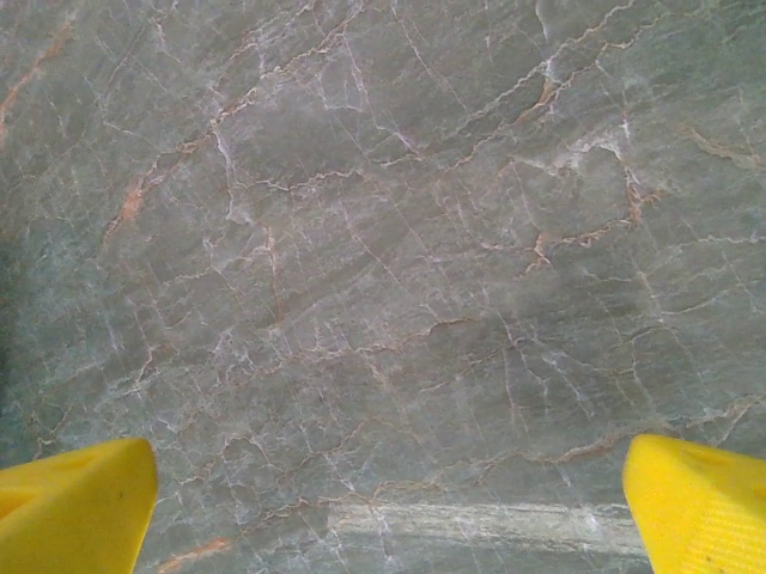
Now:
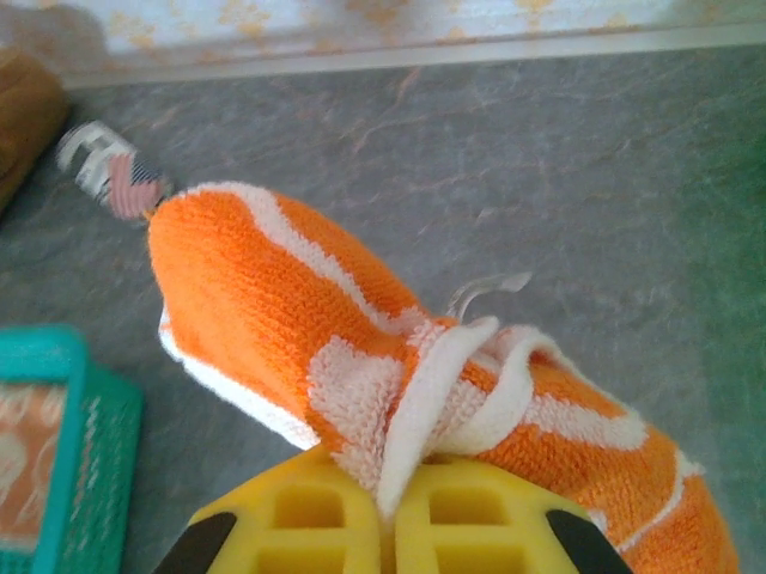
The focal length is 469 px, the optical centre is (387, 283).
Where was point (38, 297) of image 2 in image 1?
out of view
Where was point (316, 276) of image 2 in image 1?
moved
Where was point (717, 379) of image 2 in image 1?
out of view
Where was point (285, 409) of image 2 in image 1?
moved
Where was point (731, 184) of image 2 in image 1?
out of view
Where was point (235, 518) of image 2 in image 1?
on the gripper
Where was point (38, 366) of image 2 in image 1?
out of view
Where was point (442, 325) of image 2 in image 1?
moved
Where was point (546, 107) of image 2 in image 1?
out of view
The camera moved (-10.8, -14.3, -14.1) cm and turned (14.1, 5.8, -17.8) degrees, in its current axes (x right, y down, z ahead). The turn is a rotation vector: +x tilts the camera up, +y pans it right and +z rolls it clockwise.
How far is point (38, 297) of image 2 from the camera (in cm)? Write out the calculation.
Same point in image 1: out of view, so can't triangulate
Depth: about 48.2 cm
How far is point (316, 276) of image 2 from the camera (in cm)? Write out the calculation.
Same point in image 1: it moved, so can't triangulate
Depth: about 9.1 cm
